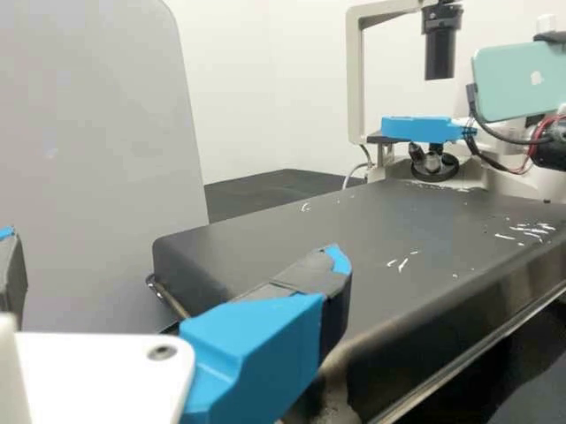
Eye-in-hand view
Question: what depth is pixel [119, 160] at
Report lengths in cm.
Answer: 38 centimeters

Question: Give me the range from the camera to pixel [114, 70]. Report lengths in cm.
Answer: 37 centimeters

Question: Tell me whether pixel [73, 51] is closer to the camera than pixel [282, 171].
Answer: yes

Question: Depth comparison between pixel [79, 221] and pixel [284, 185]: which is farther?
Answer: pixel [284, 185]

